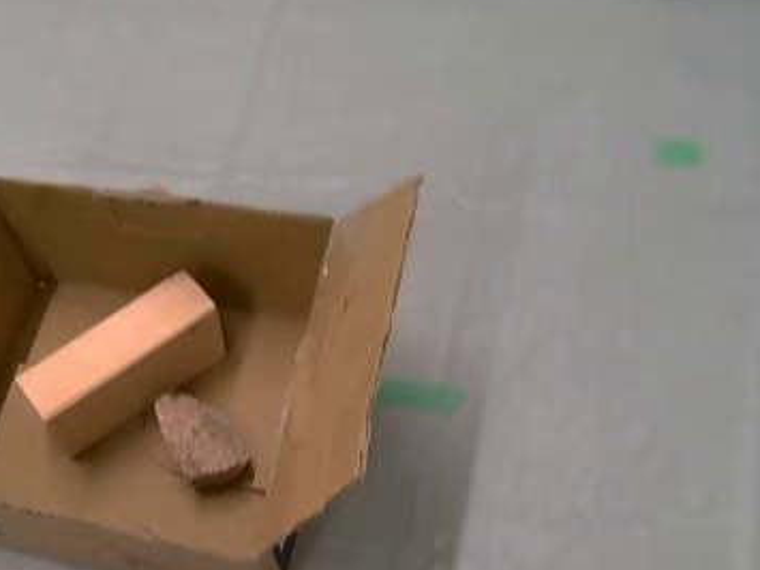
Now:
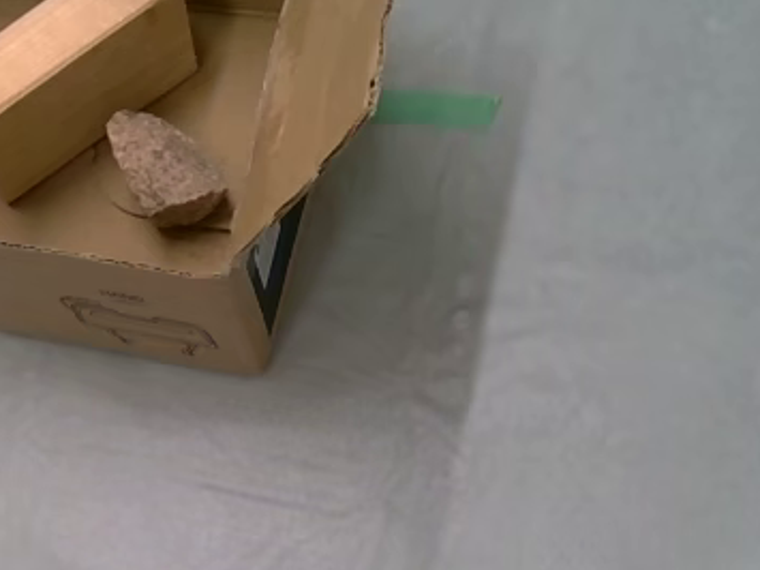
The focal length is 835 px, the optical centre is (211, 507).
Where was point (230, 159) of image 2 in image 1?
[252, 431]
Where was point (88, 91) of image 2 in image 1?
[141, 380]
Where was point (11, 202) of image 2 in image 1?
[74, 457]
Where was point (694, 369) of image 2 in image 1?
out of view
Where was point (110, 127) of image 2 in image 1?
[157, 407]
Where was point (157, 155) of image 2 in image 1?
[195, 432]
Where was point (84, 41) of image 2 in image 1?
[141, 349]
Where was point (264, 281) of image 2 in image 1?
[281, 549]
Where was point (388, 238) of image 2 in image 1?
[378, 499]
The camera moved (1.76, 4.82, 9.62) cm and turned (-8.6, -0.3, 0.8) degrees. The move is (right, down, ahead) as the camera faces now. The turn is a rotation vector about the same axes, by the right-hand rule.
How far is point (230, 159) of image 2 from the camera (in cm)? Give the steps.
In image 1: (252, 431)
Lens distortion: small
With the camera's turn undone = (252, 431) rotated by (8.6, 0.3, -0.8) degrees = (256, 301)
Shift in y = 301 - 159 = 142 px
Pixels from centre = 301 - 507 = -206 px
Depth = (focal length × move down - pixels from centre × move ahead) / shift = (835 × 4.82 - (-206) × 9.62) / 142 = (4024.7 - (-1981.72)) / 142 = 6006.42 / 142 = 42.3 cm
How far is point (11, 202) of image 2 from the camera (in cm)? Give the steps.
In image 1: (74, 457)
Lens distortion: small
With the camera's turn undone = (74, 457) rotated by (8.6, 0.3, -0.8) degrees = (74, 331)
Shift in y = 331 - 202 = 129 px
Pixels from centre = 331 - 507 = -176 px
Depth = (focal length × move down - pixels from centre × move ahead) / shift = (835 × 4.82 - (-176) × 9.62) / 129 = (4024.7 - (-1693.12)) / 129 = 5717.82 / 129 = 44.3 cm
